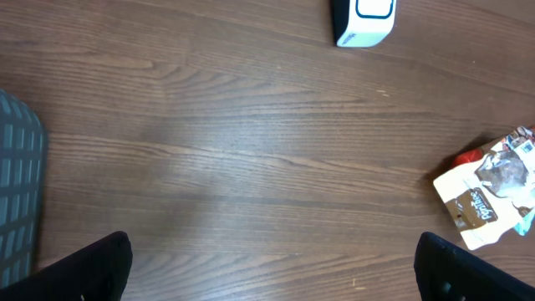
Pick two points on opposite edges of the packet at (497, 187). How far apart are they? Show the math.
Physical size ≈ 18.1 cm
Edges: (479, 149), (520, 234)
Size in pixels = sqrt((520 - 479)^2 + (234 - 149)^2) = 94 px
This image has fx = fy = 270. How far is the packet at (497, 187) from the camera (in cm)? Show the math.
Depth = focal length * physical size / size in pixels = 270 * 18.1 / 94 = 52.0 cm
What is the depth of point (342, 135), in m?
0.493
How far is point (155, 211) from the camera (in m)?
0.399
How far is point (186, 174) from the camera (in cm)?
41.4
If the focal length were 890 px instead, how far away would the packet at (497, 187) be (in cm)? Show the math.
Depth = focal length * physical size / size in pixels = 890 * 18.1 / 94 = 171.4 cm
